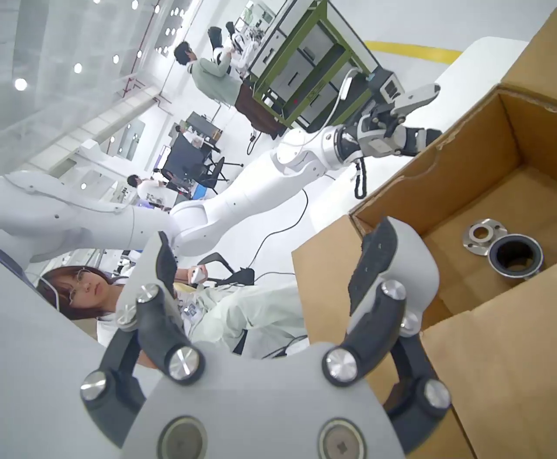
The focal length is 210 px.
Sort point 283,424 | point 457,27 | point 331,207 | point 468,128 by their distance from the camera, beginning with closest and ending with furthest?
1. point 283,424
2. point 468,128
3. point 331,207
4. point 457,27

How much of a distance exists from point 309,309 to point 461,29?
202.5cm

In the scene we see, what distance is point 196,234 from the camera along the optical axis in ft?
1.419

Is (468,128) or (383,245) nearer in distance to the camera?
(383,245)

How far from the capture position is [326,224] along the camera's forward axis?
59.5cm

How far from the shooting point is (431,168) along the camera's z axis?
0.268m

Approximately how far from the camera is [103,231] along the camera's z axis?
0.352m

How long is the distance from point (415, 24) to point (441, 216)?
7.231 ft

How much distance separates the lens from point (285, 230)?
6.043 feet

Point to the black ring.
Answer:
(516, 257)

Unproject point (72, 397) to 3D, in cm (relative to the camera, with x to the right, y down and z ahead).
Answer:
(-20.4, 18.5, 19.2)

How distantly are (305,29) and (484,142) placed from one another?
4.952 ft

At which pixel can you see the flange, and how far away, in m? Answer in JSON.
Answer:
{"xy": [481, 234], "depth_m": 0.279}

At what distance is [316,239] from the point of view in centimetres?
34.7

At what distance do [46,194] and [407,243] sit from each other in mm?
441

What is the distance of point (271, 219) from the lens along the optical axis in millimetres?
2110

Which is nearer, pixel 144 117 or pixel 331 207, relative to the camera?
pixel 331 207

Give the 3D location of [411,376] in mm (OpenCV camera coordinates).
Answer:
(46, 50, 62)

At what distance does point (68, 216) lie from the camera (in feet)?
1.011
